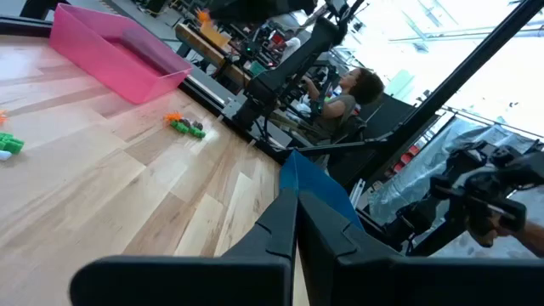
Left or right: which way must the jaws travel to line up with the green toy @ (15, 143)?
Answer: left
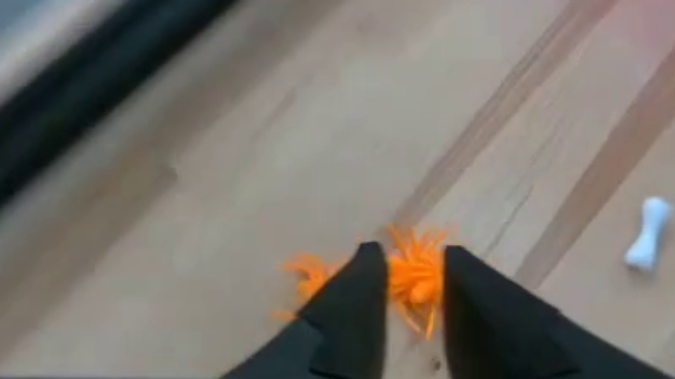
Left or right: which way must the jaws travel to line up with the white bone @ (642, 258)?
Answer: right
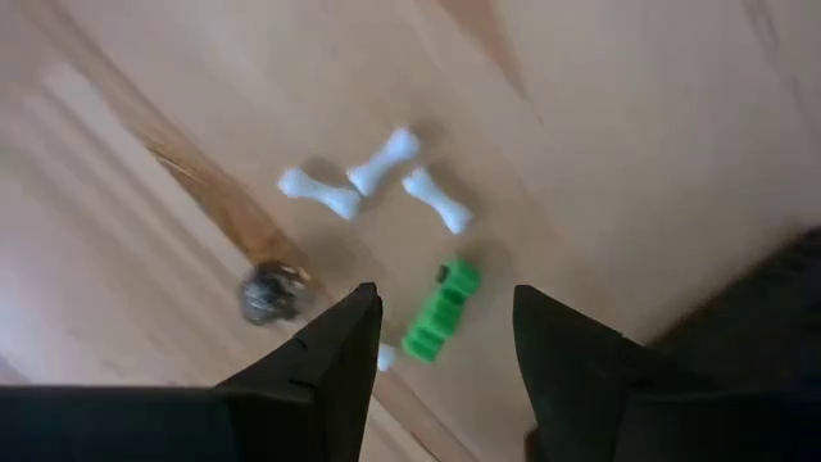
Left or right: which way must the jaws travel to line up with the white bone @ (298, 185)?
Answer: left
